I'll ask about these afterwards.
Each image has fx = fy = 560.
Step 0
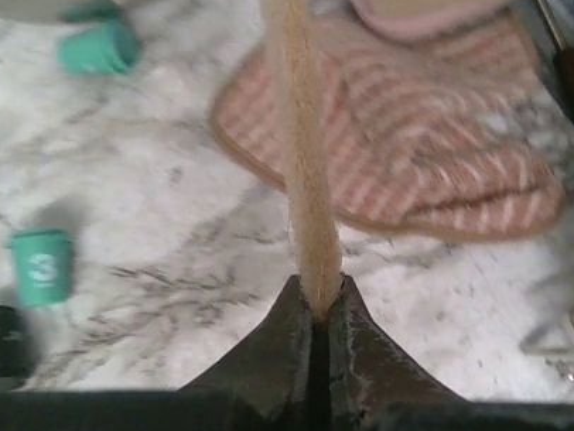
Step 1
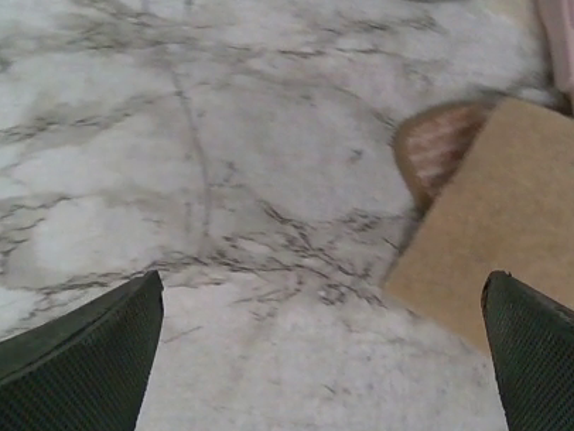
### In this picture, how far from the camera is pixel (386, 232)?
0.344 m.

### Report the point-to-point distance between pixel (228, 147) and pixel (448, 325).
0.167 m.

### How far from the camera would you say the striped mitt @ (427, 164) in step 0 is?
0.295 m.

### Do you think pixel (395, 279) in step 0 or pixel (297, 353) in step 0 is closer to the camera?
Pixel (297, 353) in step 0.

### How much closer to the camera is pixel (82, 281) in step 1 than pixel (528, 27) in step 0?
0.063 m.

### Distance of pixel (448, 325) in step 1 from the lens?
0.304 m.

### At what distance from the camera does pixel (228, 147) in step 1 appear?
0.342 m.

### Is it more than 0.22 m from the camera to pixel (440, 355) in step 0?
Yes.

